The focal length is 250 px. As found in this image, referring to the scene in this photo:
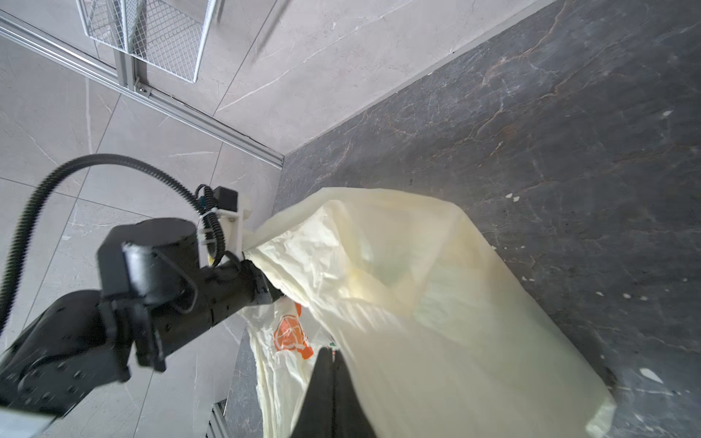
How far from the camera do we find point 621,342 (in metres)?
0.17

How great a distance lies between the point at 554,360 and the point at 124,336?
0.35 metres

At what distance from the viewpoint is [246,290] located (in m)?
0.29

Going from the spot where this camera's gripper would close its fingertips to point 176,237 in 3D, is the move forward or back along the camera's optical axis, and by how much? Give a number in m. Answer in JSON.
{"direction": "forward", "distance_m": 0.120}

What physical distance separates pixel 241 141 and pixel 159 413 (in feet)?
2.41

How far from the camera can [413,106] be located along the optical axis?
1.297 ft

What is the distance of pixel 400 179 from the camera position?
376 millimetres

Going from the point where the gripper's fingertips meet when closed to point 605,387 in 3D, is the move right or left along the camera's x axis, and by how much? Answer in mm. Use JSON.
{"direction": "right", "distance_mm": 193}

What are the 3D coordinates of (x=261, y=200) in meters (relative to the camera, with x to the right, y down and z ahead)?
(-0.250, -0.060, 0.831)

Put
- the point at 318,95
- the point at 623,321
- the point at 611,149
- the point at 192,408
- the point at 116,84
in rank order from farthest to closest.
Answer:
the point at 192,408 > the point at 116,84 > the point at 318,95 > the point at 611,149 > the point at 623,321

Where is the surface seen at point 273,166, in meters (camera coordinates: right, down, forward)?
(-0.218, -0.174, 0.862)

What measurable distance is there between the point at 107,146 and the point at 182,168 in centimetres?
15.9

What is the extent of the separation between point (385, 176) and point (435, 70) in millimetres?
168

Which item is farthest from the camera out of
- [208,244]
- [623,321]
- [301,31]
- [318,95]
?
[318,95]

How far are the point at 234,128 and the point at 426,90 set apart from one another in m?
0.58

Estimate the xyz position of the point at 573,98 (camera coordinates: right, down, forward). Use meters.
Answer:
(0.226, -0.107, 0.233)

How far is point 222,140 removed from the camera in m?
0.76

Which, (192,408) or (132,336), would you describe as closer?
(132,336)

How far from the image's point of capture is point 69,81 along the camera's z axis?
0.57 metres

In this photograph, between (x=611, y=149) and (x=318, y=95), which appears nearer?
(x=611, y=149)

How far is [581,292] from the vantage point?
0.20 m

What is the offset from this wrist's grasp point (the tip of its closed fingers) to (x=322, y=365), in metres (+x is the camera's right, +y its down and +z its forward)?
(-0.003, -0.005, -0.013)

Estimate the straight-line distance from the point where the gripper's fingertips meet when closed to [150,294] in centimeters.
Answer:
19.1

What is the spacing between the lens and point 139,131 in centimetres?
63.9

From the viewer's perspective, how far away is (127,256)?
0.644ft

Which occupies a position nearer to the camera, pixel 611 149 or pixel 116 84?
pixel 611 149

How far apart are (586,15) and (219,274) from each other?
45.0 centimetres
